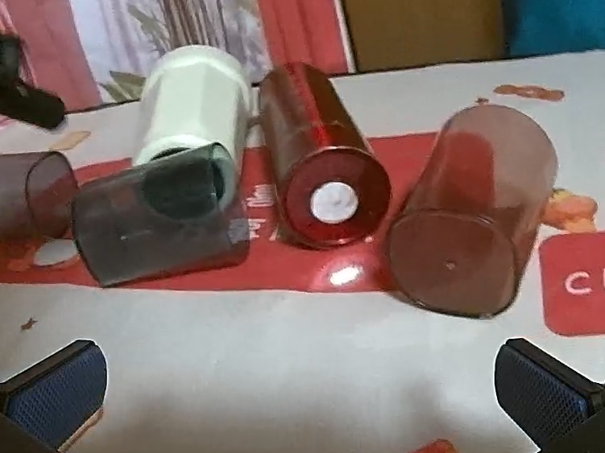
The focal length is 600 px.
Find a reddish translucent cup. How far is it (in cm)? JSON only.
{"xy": [460, 244], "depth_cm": 24.7}
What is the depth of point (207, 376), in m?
0.273
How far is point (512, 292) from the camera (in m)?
0.250
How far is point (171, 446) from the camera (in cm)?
23.9
